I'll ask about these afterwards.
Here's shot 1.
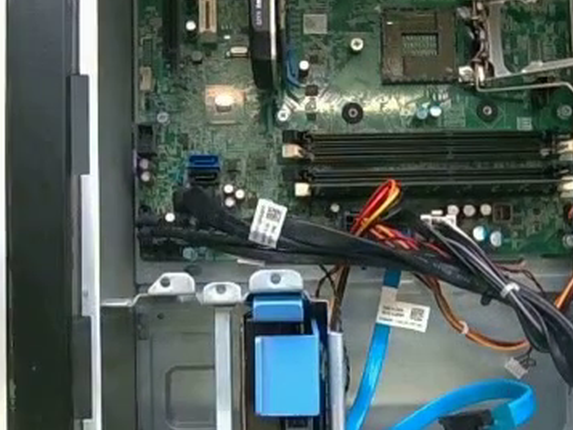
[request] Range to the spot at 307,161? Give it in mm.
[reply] 350
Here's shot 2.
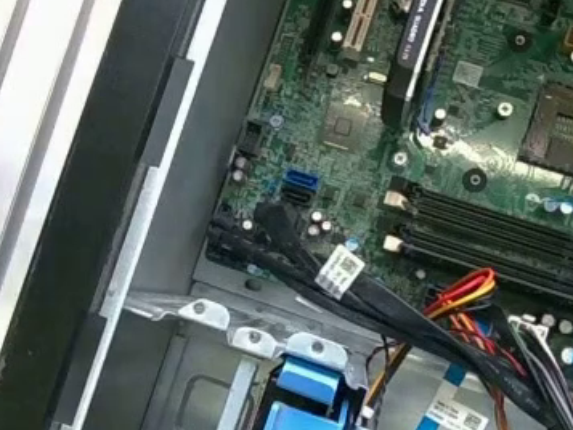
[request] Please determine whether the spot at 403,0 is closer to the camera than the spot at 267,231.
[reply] no
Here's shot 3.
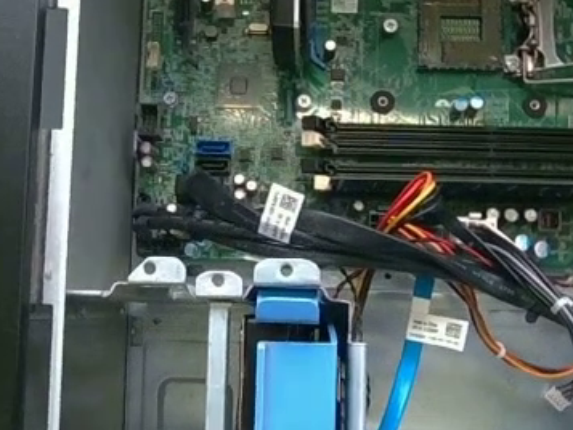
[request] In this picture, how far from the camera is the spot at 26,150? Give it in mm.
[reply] 157
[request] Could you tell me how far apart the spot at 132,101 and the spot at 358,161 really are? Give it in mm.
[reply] 112
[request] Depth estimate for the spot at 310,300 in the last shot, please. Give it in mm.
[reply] 165
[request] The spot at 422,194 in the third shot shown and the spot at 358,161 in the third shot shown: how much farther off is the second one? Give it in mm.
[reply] 59
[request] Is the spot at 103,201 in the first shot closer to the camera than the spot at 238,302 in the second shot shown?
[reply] yes
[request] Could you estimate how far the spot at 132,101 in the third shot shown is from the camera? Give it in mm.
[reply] 311
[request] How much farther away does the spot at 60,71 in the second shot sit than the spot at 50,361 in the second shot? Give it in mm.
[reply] 206
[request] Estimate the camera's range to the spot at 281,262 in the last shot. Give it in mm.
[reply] 169
